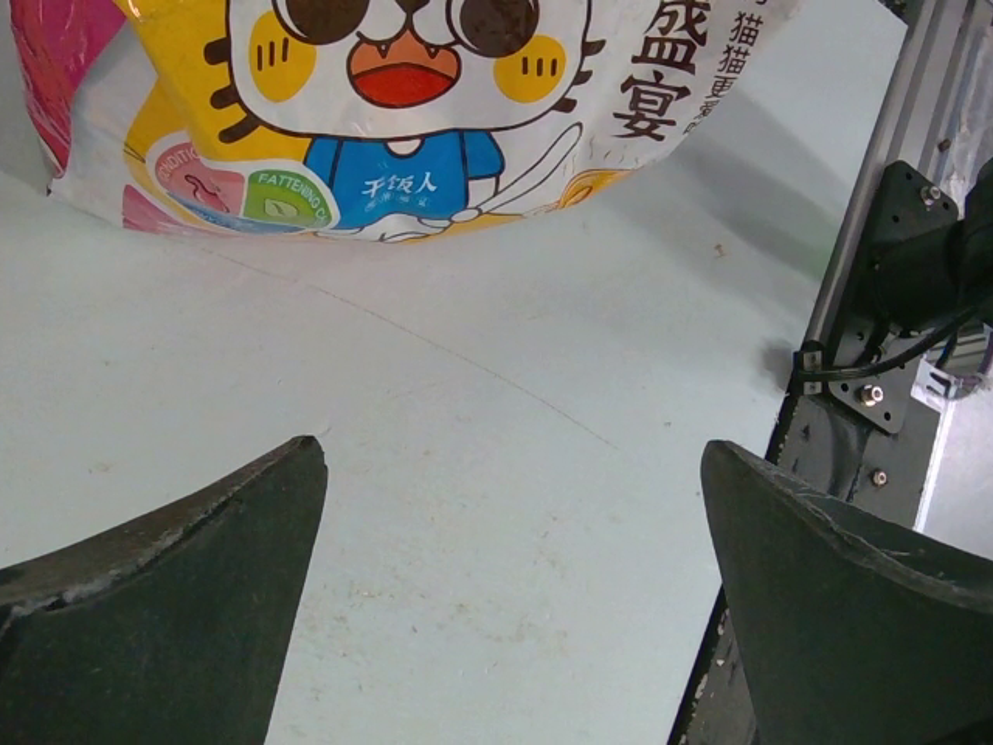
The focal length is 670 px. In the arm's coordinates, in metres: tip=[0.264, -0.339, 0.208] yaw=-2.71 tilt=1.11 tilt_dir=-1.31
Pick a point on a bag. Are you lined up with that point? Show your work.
Bag: at (373, 120)
Spot straight below the gripper: (377, 482)
Offset right in the picture ≈ -0.027 m
Offset up in the picture ≈ 0.106 m
Picture right, in the arm's axes = (cos(yaw), sin(yaw)) = (cos(-2.71), sin(-2.71)) = (-0.908, -0.418)
Picture up, in the arm's axes = (-sin(yaw), cos(yaw)) = (0.418, -0.908)
Move = offset right × picture right + offset up × picture up = -0.027 × (-0.908, -0.418) + 0.106 × (0.418, -0.908) = (0.069, -0.085) m
Target = tip + move = (0.264, -0.339) + (0.069, -0.085) = (0.333, -0.424) m
Distance to move = √(0.069² + (-0.085)²) = 0.109 m
Lined up (within 0.02 m)? 0.109 ≥ 0.02, so no
